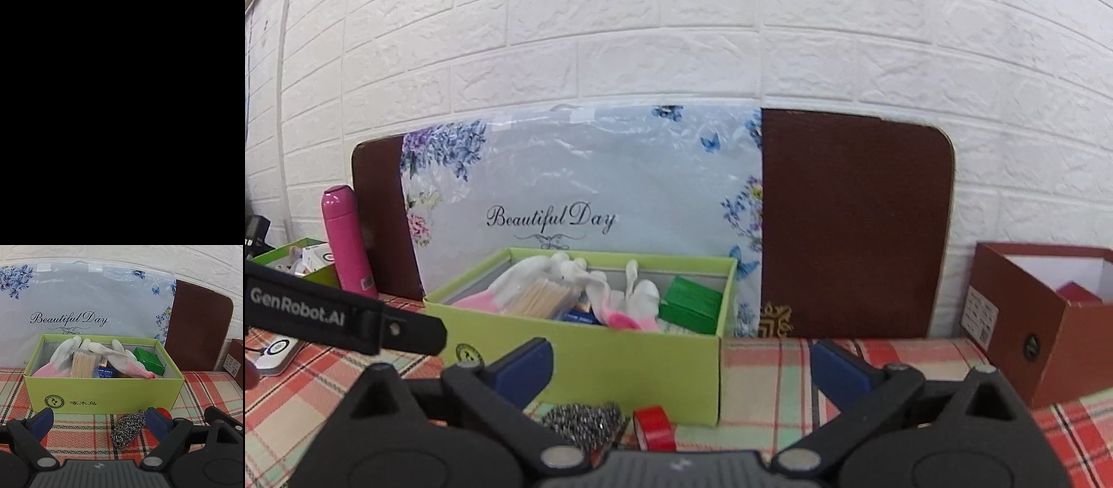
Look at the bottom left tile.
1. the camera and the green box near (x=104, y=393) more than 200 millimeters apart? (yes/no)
Yes.
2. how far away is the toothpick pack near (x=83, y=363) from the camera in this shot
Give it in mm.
329
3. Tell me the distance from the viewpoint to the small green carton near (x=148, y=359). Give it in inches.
14.9
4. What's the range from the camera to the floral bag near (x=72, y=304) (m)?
0.352
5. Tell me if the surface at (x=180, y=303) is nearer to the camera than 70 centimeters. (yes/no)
Yes.
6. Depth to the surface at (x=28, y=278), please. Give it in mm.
300
